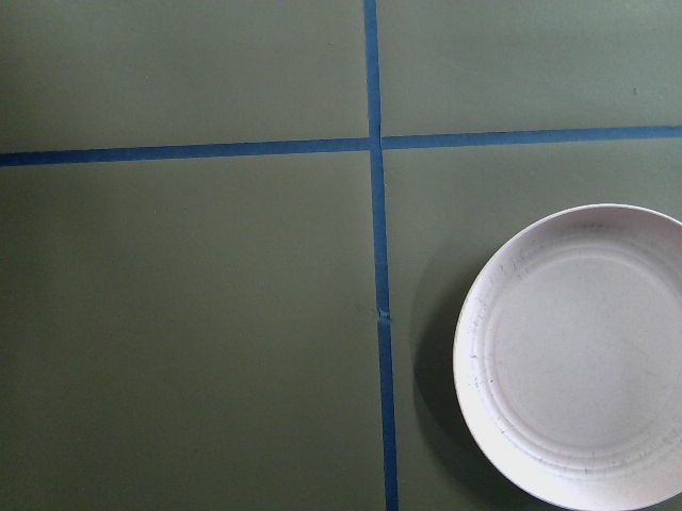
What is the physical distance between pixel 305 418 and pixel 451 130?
0.253 metres

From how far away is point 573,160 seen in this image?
39.1 cm

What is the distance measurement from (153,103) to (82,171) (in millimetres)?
76

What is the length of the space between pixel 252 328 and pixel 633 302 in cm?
29.9

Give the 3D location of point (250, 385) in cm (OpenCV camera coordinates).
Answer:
(-7.1, 10.0, 38.7)

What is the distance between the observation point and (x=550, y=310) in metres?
0.388

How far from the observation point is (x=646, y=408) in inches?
15.29

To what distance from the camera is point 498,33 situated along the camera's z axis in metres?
0.388

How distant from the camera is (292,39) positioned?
38.5 cm

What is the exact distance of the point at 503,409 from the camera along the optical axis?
1.255ft

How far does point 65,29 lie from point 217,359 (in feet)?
0.926

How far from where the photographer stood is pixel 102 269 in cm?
38.4

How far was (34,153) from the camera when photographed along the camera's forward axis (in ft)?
1.256

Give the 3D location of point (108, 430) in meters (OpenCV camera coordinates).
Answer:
(-0.182, 0.134, 0.385)

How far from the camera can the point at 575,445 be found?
38.7cm

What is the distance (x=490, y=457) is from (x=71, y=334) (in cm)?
33.1

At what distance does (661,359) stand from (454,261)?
18.0 cm

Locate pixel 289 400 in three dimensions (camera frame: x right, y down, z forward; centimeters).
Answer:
(-4.1, 11.1, 38.7)
